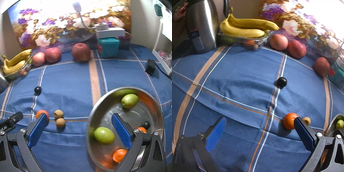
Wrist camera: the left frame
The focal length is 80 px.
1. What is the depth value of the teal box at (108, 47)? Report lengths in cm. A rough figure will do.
Estimated at 28 centimeters.
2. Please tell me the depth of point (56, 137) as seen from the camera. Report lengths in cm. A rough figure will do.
About 18 centimeters from the camera.
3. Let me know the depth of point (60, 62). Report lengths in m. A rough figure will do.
Approximately 0.34 meters.
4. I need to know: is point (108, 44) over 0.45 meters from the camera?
No.
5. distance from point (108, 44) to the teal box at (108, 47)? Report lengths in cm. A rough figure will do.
Around 1 centimeter.
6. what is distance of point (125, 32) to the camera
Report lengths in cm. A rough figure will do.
Roughly 27 centimeters from the viewpoint.
